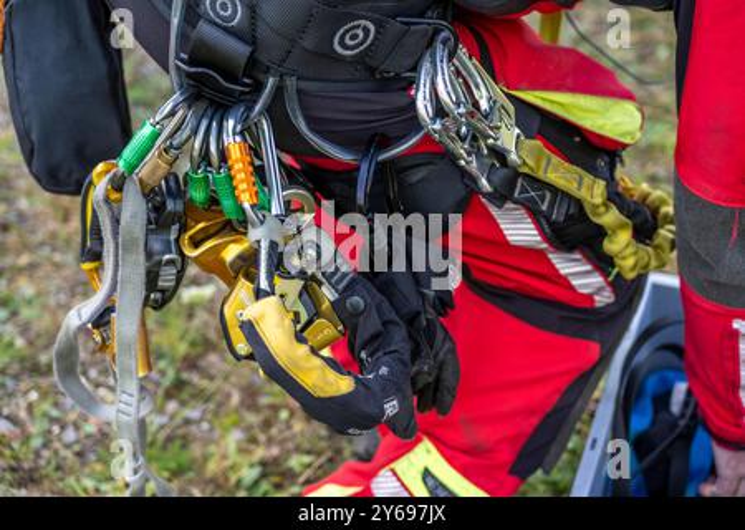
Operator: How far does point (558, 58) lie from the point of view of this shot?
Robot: 1.63 meters
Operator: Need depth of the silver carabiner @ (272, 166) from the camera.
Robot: 1.47 meters
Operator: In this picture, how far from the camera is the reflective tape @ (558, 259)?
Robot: 1.70 meters
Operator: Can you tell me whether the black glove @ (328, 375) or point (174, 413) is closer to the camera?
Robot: The black glove @ (328, 375)
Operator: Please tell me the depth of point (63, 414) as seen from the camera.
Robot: 2.19 meters
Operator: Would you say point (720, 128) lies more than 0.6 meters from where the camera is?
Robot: Yep
